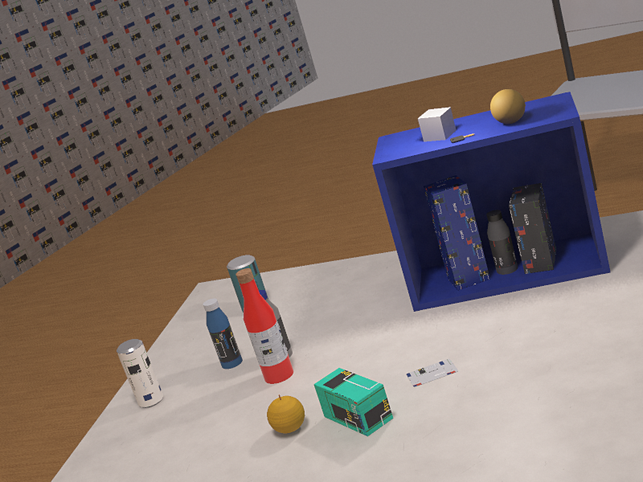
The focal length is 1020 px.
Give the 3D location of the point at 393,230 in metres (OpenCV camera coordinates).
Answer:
(0.143, -0.022, 2.032)

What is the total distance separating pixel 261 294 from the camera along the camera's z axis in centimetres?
202.7

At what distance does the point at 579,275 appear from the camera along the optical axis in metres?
2.022

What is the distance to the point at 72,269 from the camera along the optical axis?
4973 mm

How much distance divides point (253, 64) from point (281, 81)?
0.313 metres

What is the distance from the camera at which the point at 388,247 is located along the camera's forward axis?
410.1 centimetres

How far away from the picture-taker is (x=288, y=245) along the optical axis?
4.444 metres

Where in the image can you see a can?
(140, 373)

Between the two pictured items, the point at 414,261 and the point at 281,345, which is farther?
the point at 414,261

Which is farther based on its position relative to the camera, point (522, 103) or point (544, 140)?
point (544, 140)

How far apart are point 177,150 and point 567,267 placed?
14.125ft

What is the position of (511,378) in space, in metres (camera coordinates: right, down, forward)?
(0.328, 0.238, 1.761)

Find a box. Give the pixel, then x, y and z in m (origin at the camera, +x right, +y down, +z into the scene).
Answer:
[354, 401], at (0.054, 0.267, 1.703)

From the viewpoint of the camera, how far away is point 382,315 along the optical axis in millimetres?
2125

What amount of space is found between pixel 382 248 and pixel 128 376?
2.194 m

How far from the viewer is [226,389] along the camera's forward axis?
202.2 centimetres

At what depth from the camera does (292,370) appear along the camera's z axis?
200.5cm

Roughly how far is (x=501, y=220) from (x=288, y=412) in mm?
620

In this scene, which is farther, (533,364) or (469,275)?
(469,275)
